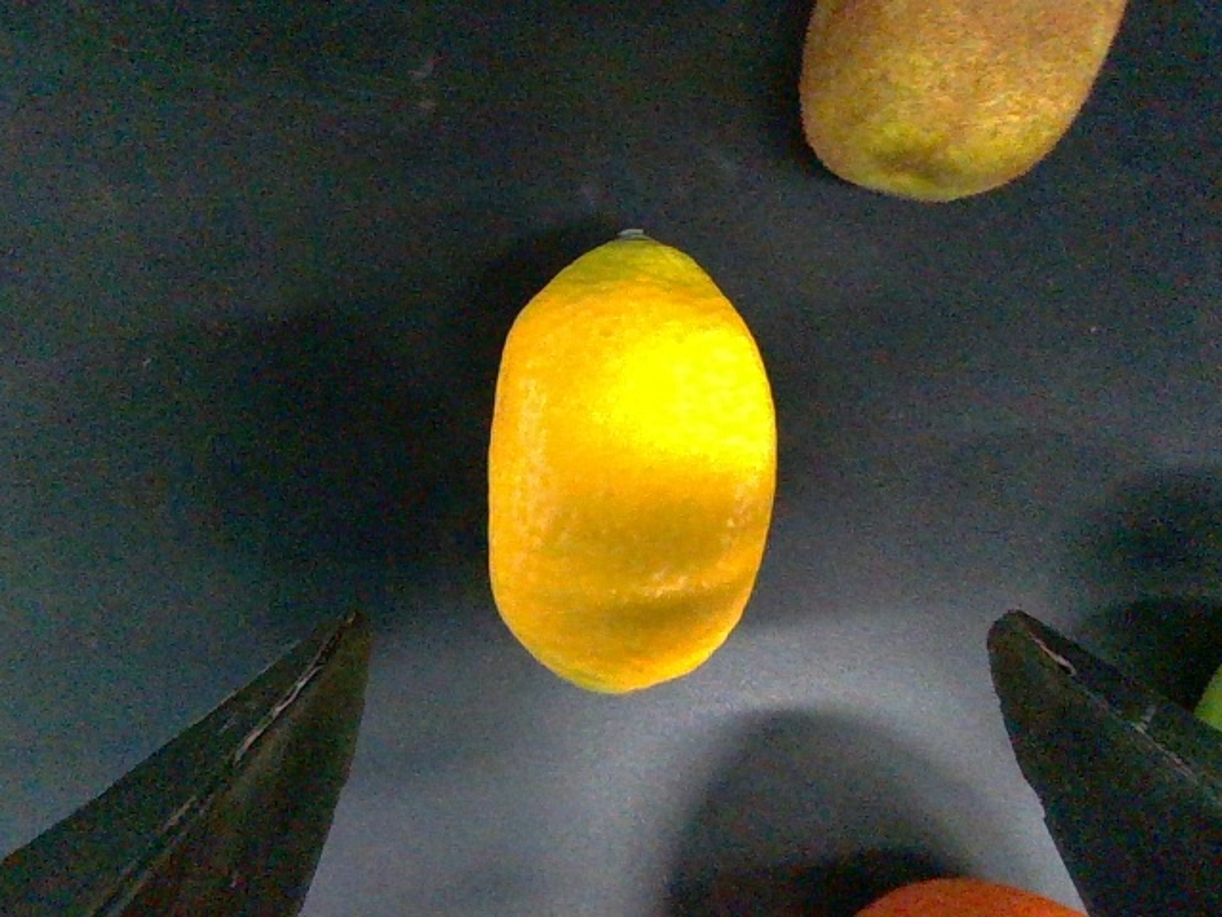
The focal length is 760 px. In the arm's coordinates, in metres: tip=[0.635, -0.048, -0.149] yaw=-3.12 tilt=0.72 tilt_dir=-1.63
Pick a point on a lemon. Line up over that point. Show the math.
Lemon: at (634, 419)
Spot straight below the gripper: (654, 635)
Offset right in the picture ~ -0.004 m
Offset up in the picture ~ 0.032 m
Picture right, in the arm's axes = (cos(yaw), sin(yaw)) = (cos(-3.12), sin(-3.12)) = (-1.000, -0.022)
Picture up, in the arm's axes = (-sin(yaw), cos(yaw)) = (0.022, -1.000)
Move = offset right * picture right + offset up * picture up = -0.004 * (-1.000, -0.022) + 0.032 * (0.022, -1.000) = (0.005, -0.032) m
Goal = tip + move = (0.635, -0.048) + (0.005, -0.032) = (0.640, -0.080) m
Length of the move = sqrt(0.005**2 + (-0.032)**2) = 0.032 m
Already lined up (within 0.02 m)? 0.032 >= 0.02, so no
